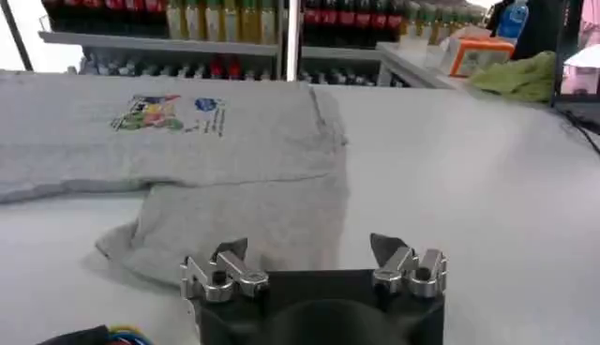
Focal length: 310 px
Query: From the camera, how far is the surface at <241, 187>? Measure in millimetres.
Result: The camera is separated from the surface at <241, 187> by 319 mm.
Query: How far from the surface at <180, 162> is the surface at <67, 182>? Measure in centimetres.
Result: The straight-line distance between the surface at <67, 182> and the surface at <180, 162> is 10.5 cm.
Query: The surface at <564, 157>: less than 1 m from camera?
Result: yes
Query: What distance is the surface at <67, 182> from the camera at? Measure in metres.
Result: Measured from the camera, the surface at <67, 182> is 0.288 m away.
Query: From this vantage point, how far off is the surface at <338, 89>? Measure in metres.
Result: The depth of the surface at <338, 89> is 0.632 m.
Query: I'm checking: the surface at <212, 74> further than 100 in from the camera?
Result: no
